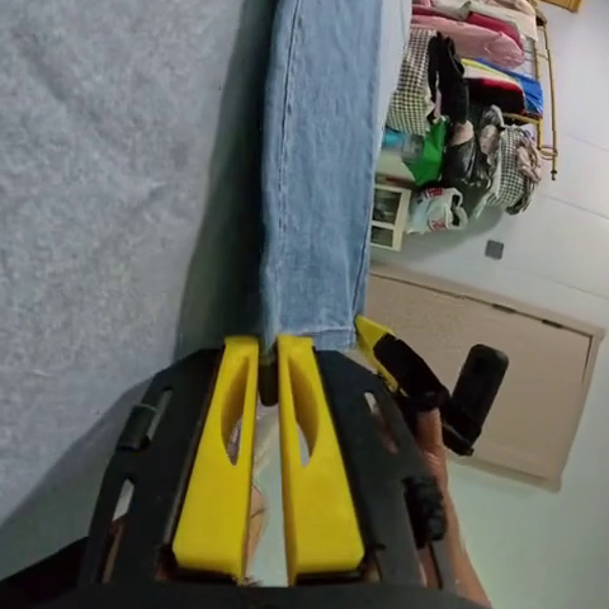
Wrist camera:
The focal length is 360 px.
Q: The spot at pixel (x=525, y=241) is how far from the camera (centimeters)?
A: 225.5 centimeters.
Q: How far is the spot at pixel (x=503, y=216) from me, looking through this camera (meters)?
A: 2.307 meters.
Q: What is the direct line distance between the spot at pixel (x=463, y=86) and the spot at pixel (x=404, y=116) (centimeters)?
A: 32.8 centimeters.
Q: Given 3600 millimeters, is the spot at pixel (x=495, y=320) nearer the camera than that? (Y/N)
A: Y.
